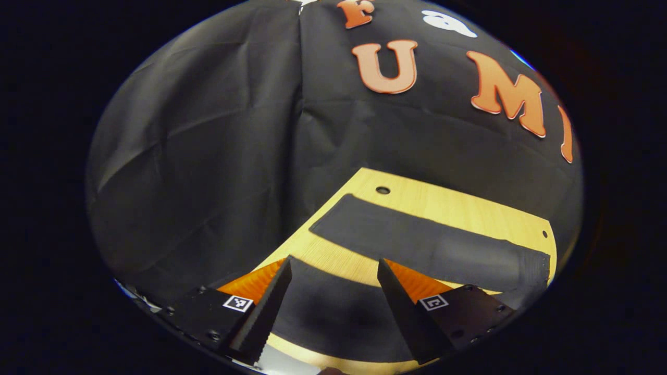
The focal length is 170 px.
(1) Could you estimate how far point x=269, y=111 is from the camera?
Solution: About 589 millimetres.
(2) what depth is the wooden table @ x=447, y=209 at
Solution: About 434 millimetres.
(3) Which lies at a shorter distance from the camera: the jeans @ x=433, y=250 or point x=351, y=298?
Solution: Point x=351, y=298.
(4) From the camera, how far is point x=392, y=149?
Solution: About 648 millimetres.
